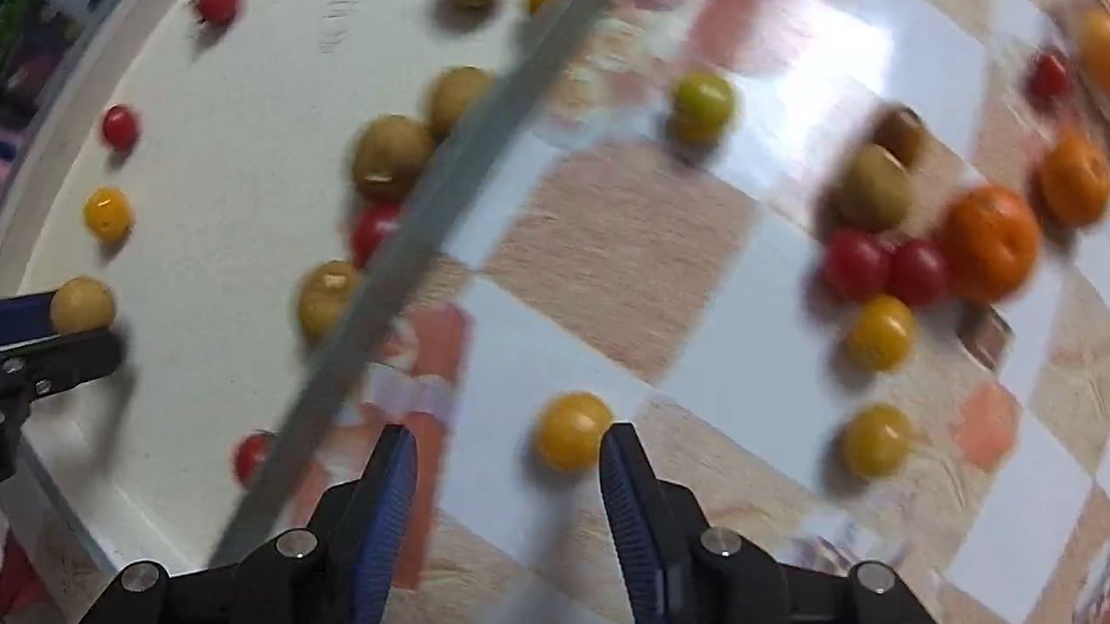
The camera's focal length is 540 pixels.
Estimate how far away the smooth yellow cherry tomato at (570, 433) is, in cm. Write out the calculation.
Actual size ≈ 2.2 cm
Edge pixels: (556, 469), (587, 393)
Apparent size = √((587 - 556)² + (469 - 393)²) = 82 px
Distance = focal length · actual size / apparent size = 540 · 2.2 / 82 = 14.5 cm
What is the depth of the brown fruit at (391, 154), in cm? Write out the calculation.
Actual size ≈ 2.7 cm
Edge pixels: (369, 199), (409, 118)
Apparent size = √((409 - 369)² + (199 - 118)²) = 90 px
Distance = focal length · actual size / apparent size = 540 · 2.7 / 90 = 16.2 cm
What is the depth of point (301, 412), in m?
0.141
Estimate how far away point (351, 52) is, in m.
0.181
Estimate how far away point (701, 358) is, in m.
0.150
